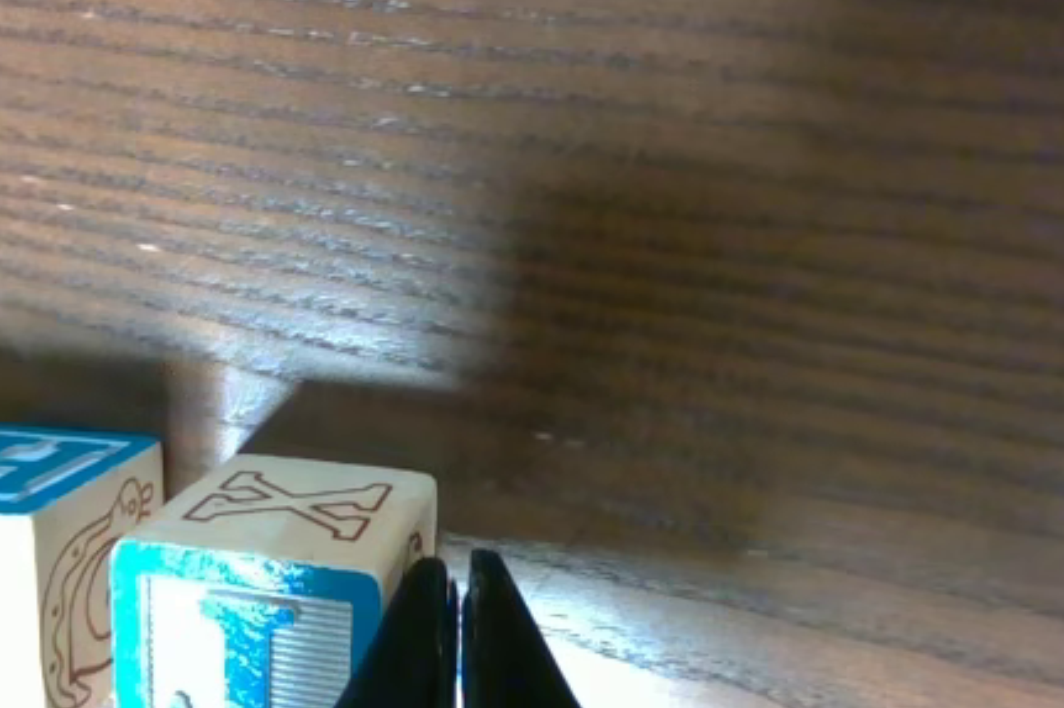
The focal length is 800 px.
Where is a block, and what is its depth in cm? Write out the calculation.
Location: (257, 578)
Edges: (113, 619), (382, 612)
Size in the image = sqrt((382 - 113)**2 + (619 - 612)**2) = 269 px
Real size ~ 2.9 cm
Depth = focal length * real size / size in the image = 800 * 2.9 / 269 = 8.6 cm
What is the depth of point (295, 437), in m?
0.110
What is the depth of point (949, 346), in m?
0.095
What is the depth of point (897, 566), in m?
0.099
